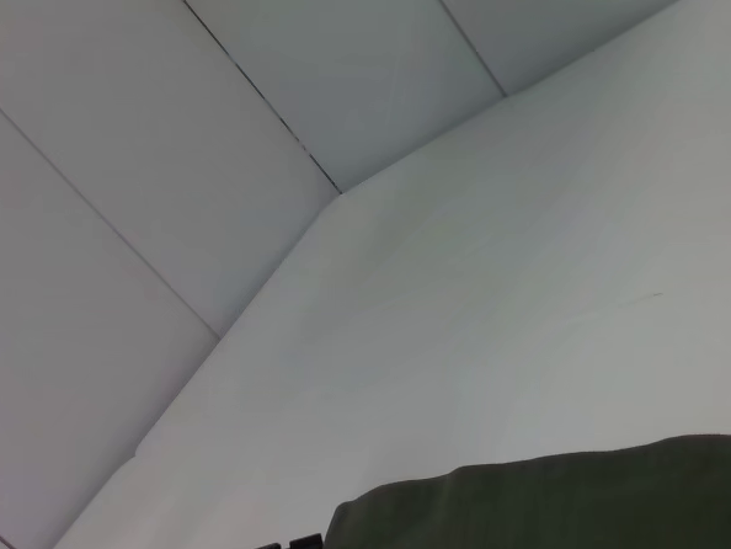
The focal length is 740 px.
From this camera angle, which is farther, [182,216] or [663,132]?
[182,216]

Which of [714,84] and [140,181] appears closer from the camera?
[714,84]

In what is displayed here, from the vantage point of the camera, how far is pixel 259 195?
4.039ft

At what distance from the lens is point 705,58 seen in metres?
0.690

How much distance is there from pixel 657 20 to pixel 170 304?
2.413ft

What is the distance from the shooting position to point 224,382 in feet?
2.998

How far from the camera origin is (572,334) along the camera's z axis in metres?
0.477

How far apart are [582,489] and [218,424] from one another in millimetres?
539

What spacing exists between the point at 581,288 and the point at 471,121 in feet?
2.027

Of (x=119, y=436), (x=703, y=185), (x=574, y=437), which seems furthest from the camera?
(x=119, y=436)

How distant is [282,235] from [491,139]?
1.420ft

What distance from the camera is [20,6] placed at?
1.020 m

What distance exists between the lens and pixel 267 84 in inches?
49.15

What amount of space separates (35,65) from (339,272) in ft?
1.652

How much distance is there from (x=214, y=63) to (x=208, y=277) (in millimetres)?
363

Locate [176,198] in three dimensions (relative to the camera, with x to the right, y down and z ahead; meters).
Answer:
(-0.284, -0.114, 1.124)

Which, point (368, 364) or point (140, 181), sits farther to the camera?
point (140, 181)

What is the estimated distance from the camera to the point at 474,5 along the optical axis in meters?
0.991

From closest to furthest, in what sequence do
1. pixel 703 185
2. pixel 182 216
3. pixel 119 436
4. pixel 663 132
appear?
1. pixel 703 185
2. pixel 663 132
3. pixel 119 436
4. pixel 182 216

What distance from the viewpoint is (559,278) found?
0.548 meters

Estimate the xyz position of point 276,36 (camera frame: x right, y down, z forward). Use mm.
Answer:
(-140, -373, 1172)

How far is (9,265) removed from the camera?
0.934 metres

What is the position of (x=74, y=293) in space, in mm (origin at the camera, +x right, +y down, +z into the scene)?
(-381, 25, 982)
